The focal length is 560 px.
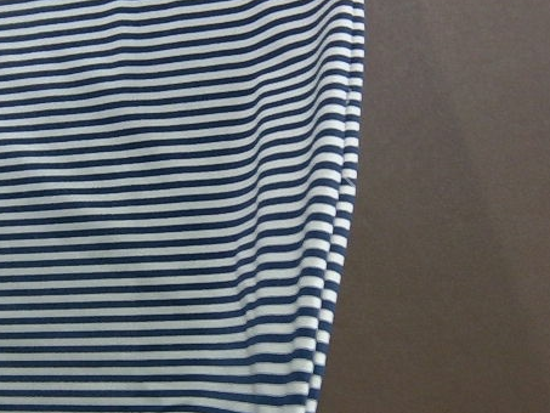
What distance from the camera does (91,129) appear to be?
0.235m

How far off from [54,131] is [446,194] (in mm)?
165

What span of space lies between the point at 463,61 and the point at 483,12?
0.87 inches

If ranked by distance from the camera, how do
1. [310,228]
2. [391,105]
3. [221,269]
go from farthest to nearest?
1. [391,105]
2. [221,269]
3. [310,228]

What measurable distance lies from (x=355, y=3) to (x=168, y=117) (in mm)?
86

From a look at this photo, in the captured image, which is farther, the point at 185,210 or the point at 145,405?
the point at 185,210

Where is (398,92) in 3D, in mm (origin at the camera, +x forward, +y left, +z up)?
(239, -51, 47)

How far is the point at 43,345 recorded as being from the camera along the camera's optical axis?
0.702ft

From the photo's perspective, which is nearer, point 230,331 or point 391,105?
point 230,331

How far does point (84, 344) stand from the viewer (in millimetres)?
212

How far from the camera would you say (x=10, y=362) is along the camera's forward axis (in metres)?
0.213

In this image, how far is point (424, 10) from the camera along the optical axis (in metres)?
0.244

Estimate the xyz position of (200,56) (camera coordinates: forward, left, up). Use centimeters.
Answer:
(24.0, 3.2, 6.3)

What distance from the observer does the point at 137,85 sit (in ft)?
0.779

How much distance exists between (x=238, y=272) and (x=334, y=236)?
0.042 metres

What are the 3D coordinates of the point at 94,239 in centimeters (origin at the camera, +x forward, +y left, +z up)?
(22.3, 7.3, -1.3)

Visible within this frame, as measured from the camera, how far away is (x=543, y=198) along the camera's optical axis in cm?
22.8

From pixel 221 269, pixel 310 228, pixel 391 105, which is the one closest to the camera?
pixel 310 228

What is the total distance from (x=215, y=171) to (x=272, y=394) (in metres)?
0.092

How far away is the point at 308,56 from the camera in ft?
0.728

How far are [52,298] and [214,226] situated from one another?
0.071m

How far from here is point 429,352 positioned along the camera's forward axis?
0.729 feet
